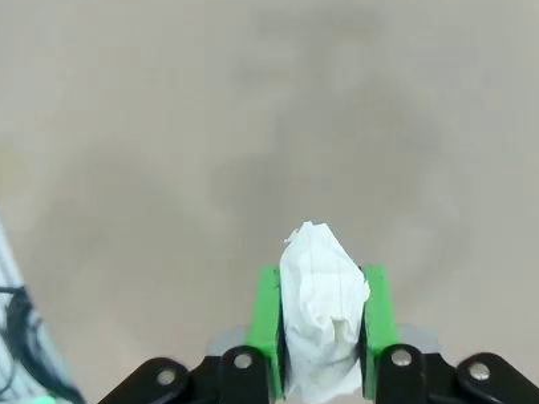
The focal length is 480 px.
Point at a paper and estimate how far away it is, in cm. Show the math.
Position in the image: (324, 286)
Opposite edges: (283, 315), (363, 311)
Span in the image = sqrt((363 - 283)**2 + (315 - 311)**2) = 80 px
Physical span ~ 2.1 cm
Distance from the camera = focal length * physical span / span in the image = 480 * 2.1 / 80 = 12.6 cm
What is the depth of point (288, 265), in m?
0.132
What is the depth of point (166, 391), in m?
0.088
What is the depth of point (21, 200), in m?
0.313
